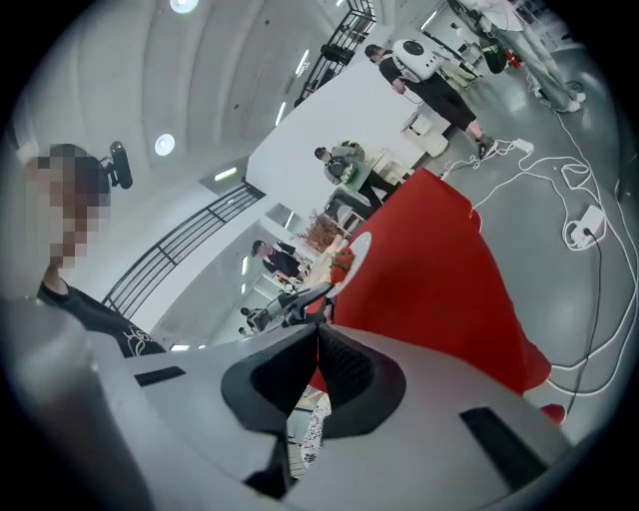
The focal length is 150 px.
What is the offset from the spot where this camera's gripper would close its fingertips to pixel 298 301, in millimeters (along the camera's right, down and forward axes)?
(-37, 47, 191)

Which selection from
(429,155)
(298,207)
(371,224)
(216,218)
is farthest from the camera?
(298,207)

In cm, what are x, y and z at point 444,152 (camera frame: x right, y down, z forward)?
(193.4, -155.6, 167.3)

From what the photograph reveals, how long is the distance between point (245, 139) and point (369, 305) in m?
7.74

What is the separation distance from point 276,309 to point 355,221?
2322 millimetres

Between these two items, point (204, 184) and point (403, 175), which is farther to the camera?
point (204, 184)

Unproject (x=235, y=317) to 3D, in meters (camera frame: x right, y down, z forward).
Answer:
(-3.740, 2.892, 5.904)

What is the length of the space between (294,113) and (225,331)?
7.78m

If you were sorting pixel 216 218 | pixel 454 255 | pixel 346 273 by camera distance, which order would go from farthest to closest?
pixel 216 218 > pixel 346 273 > pixel 454 255

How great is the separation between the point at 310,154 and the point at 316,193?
0.91 metres

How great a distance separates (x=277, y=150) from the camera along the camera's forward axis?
3132mm

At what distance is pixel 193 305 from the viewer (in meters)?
3.05

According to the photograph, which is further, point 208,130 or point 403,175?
point 208,130

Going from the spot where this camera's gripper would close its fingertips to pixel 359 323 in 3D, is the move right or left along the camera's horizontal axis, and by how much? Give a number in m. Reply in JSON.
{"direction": "right", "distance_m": 0.086}

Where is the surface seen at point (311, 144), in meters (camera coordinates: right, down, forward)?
(-0.180, -2.309, 2.809)

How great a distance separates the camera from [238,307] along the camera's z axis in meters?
6.16

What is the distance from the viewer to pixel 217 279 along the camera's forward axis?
11.934ft

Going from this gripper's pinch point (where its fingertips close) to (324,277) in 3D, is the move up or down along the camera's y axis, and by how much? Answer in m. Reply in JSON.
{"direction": "down", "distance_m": 0.053}

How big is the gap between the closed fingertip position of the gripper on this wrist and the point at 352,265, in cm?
20.5

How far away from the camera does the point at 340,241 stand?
728 millimetres

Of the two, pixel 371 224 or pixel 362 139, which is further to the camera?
pixel 362 139

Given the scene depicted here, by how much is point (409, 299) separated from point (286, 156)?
3897 mm

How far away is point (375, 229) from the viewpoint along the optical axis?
0.54 metres

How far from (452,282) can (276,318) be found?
0.942ft

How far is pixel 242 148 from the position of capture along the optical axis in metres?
4.88

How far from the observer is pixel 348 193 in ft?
9.71

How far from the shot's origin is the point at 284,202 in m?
4.07
